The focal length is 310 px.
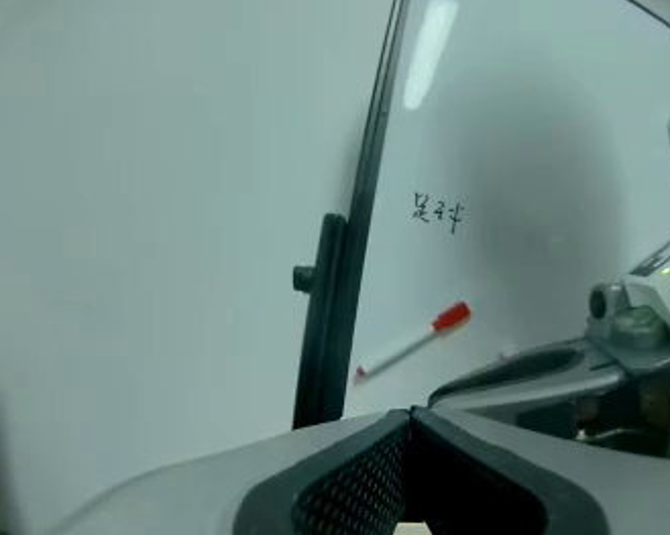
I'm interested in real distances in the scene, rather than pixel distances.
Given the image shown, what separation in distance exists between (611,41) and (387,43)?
377 millimetres

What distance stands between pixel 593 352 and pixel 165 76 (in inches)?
17.72

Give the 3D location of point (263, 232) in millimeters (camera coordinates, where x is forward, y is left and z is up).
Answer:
(271, 63, 30)

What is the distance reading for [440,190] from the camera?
0.877 ft

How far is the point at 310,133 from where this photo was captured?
0.919 ft

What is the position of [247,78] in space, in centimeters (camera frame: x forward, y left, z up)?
(29.1, 9.7, 19.4)

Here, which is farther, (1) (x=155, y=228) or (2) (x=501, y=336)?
(1) (x=155, y=228)

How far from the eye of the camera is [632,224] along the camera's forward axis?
25.4cm

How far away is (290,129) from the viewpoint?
0.924ft

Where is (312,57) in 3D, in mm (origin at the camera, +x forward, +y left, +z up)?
(291, 31, 220)

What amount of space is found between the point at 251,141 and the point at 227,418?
25.0 cm

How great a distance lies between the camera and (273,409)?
0.831 feet

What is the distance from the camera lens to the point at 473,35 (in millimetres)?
289

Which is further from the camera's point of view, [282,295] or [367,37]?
[367,37]

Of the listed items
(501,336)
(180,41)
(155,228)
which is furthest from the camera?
(180,41)

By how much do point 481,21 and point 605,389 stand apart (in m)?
0.420

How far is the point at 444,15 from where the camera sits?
29.4 cm

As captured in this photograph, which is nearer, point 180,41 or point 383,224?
point 383,224

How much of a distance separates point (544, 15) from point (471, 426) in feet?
1.707

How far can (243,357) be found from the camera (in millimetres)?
260

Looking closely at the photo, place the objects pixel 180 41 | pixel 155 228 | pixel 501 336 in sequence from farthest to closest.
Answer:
pixel 180 41 > pixel 155 228 > pixel 501 336

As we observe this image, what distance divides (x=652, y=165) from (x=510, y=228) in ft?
0.865

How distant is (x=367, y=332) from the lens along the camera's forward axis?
10.09 inches
